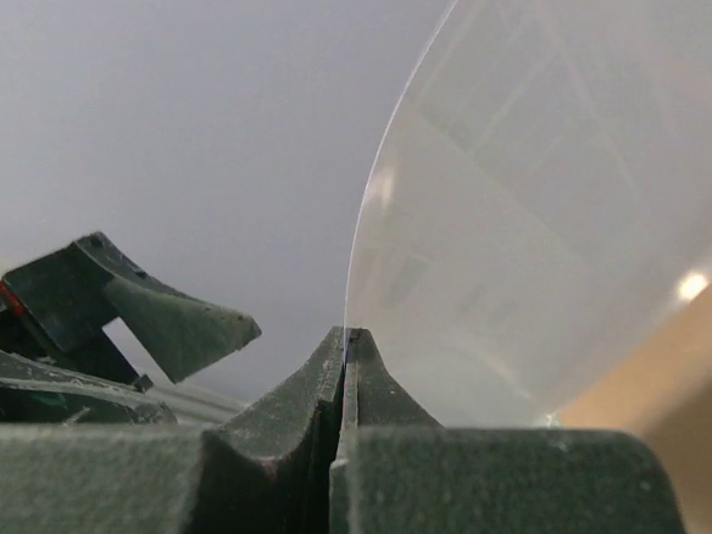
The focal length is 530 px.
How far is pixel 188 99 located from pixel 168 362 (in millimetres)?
305

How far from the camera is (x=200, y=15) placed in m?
0.474

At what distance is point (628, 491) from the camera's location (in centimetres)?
3.1

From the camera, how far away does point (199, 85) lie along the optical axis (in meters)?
0.509

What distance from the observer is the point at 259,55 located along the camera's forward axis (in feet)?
1.652

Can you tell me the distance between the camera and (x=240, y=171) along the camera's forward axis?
568mm

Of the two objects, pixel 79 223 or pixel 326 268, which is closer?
pixel 79 223

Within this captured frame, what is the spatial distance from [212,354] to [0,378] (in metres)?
0.102

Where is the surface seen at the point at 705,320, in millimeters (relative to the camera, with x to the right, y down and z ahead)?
(306, 46, 451)

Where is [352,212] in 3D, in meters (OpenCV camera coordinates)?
(-0.003, -0.064, 0.628)

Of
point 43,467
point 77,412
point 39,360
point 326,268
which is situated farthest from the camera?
point 326,268

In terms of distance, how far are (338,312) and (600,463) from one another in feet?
2.259

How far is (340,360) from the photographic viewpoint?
114 mm

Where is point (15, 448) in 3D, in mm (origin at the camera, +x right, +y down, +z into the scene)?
(-22, 12, 34)

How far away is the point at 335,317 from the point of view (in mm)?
723

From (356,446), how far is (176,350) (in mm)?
291

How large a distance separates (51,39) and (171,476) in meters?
0.543

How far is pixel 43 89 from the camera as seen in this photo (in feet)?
1.596

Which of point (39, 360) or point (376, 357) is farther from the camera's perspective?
point (39, 360)

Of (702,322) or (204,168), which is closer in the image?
(702,322)

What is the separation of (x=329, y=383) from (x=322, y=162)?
1.648 feet

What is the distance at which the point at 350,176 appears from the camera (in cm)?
59.9

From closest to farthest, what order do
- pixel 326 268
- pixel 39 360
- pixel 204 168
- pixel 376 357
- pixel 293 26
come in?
pixel 376 357 < pixel 39 360 < pixel 293 26 < pixel 204 168 < pixel 326 268
